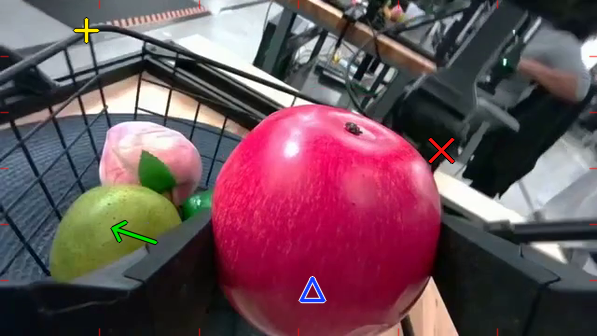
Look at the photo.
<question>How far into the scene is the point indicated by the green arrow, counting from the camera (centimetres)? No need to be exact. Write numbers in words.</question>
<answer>Eighteen centimetres.</answer>
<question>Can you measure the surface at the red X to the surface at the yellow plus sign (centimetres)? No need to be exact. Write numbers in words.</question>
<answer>Thirty-four centimetres.</answer>
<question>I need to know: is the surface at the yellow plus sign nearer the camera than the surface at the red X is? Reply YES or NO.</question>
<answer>YES.</answer>
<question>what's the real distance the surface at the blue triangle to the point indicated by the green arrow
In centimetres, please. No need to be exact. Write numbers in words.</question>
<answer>Fifteen centimetres.</answer>
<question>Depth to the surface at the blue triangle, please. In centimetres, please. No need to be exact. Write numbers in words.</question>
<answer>Eight centimetres.</answer>
